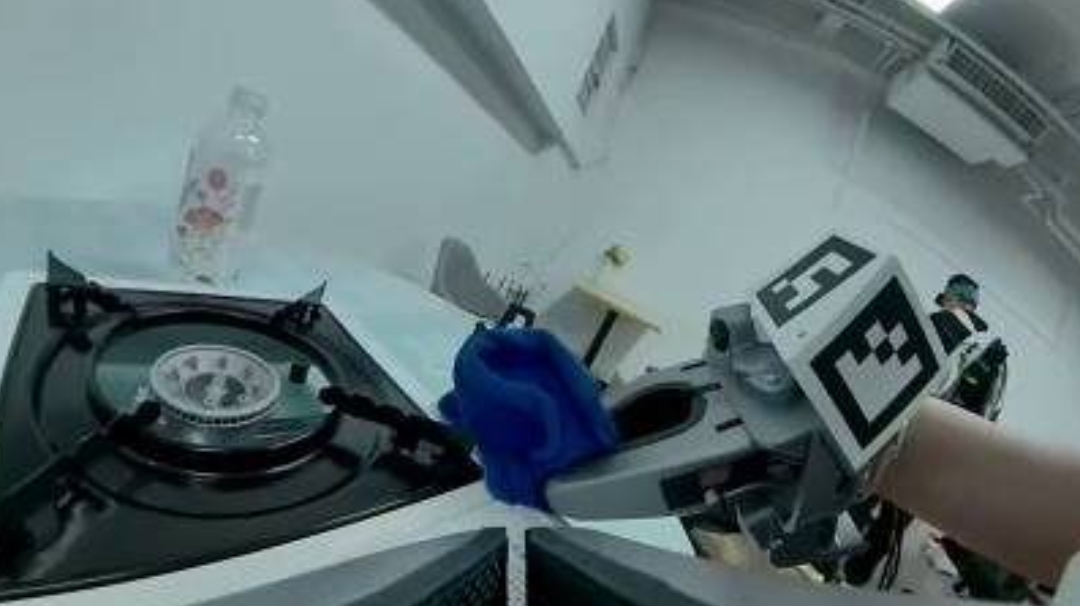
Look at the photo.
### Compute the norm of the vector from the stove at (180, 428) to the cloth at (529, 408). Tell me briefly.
~15.6 centimetres

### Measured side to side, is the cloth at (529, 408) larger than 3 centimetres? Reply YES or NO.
YES

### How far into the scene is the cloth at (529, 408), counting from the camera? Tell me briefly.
Estimated at 18.4 centimetres.

